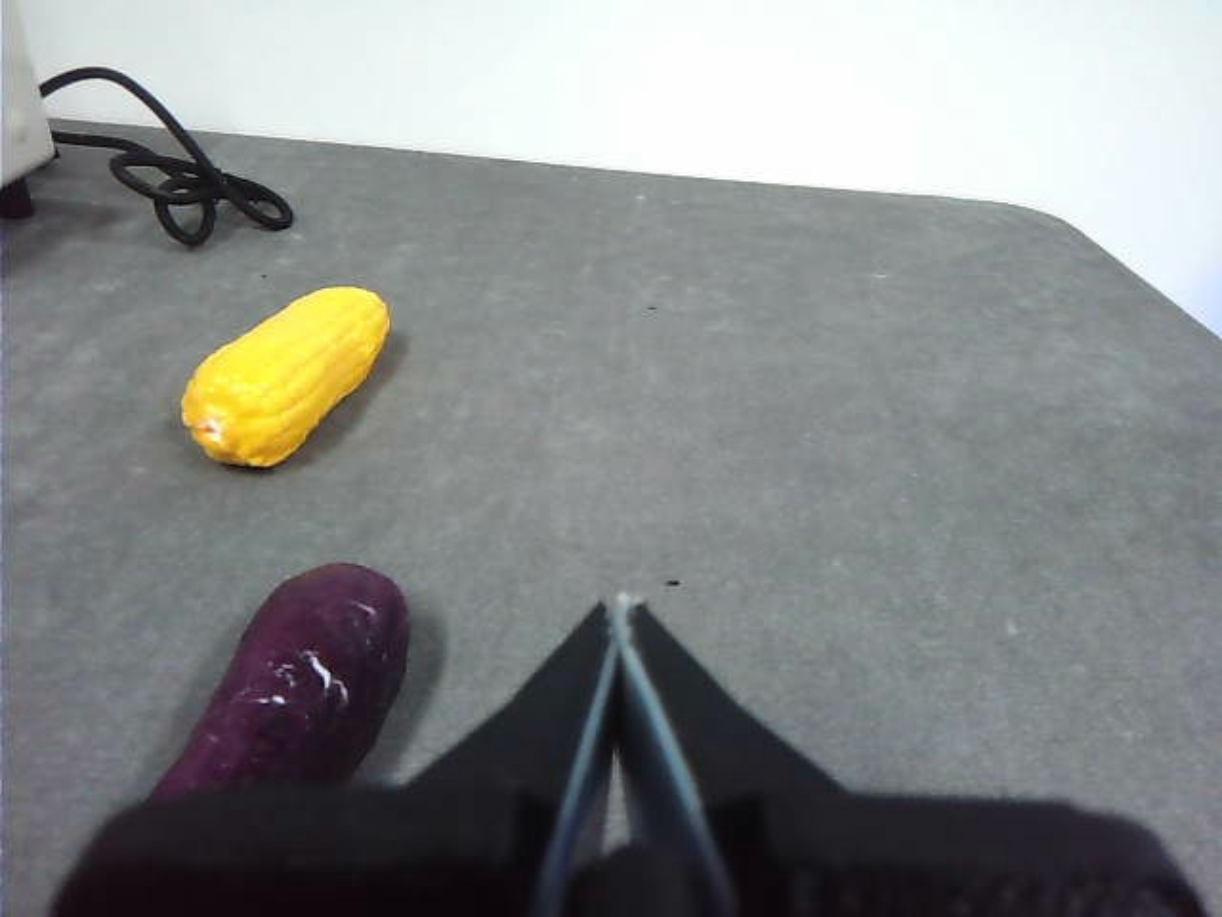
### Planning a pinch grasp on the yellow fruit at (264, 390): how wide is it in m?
about 0.045 meters

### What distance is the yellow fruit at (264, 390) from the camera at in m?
about 0.327 meters

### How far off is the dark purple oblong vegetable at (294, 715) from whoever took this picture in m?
about 0.204 meters

